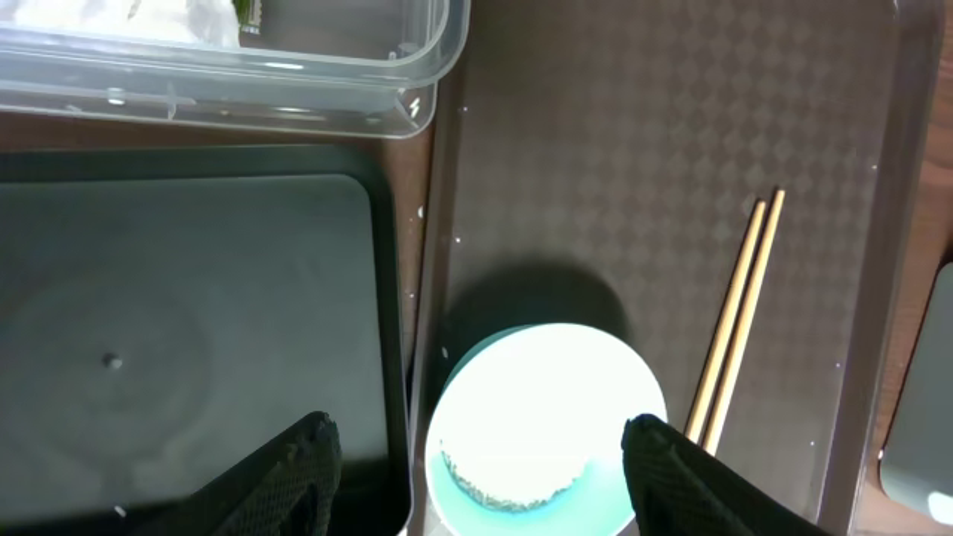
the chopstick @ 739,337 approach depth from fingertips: 178 mm
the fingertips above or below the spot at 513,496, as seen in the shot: above
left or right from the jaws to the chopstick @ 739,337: right
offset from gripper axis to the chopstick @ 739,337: 160 mm right and 96 mm down
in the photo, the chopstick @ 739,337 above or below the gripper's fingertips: above
